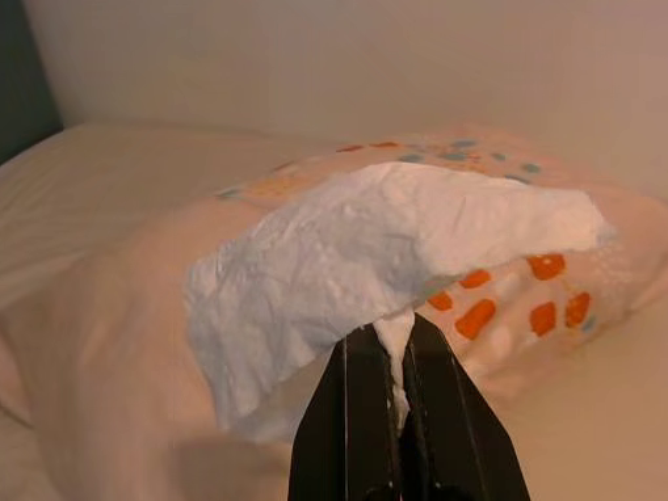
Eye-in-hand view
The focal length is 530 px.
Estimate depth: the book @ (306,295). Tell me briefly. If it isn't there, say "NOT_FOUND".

NOT_FOUND

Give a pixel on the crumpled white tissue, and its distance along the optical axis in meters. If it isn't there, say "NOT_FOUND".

(366,260), 0.104 m

